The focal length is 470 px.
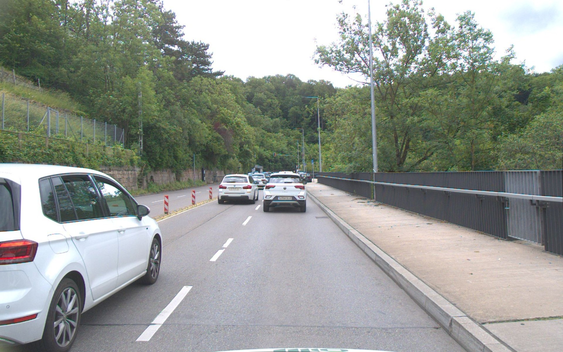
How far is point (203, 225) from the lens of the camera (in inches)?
578

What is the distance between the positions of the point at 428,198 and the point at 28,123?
23.3 m

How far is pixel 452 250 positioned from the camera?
334 inches

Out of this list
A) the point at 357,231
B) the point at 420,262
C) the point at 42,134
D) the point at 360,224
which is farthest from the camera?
the point at 42,134

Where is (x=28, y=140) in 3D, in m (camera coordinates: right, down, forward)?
(-12.40, -1.51, 22.80)

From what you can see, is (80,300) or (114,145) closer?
(80,300)

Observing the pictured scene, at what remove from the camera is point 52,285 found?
11.9ft

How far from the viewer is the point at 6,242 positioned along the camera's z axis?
10.7 ft

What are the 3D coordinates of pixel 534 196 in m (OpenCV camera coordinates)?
(4.20, 0.37, 8.00)

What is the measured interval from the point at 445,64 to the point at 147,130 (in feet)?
88.2

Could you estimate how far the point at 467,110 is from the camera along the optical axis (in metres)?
25.3

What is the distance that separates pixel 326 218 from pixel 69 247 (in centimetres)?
1361

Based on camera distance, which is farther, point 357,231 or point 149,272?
point 357,231

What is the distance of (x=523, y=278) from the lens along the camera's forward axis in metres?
6.13

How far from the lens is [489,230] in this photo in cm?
1019

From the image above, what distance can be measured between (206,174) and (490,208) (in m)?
61.5

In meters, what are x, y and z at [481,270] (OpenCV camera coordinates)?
(2.78, 1.32, 6.72)

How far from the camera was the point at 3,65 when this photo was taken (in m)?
39.8

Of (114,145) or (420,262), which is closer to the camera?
(420,262)

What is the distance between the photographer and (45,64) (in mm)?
44290

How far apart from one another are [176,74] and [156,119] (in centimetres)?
1383

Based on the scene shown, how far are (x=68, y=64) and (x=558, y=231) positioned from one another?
45.0 metres

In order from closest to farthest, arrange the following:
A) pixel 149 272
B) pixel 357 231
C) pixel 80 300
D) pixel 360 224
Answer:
1. pixel 80 300
2. pixel 149 272
3. pixel 357 231
4. pixel 360 224
